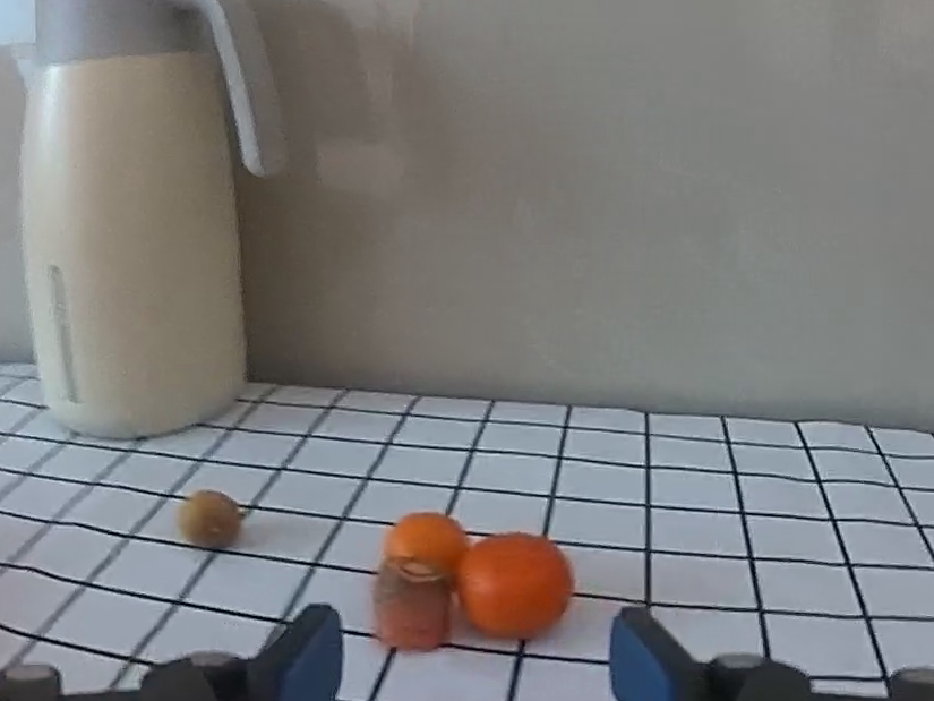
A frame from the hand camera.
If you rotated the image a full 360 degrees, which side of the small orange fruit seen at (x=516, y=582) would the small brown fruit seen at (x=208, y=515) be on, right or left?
left
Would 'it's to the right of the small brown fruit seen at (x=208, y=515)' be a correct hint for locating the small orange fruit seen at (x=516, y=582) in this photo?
yes
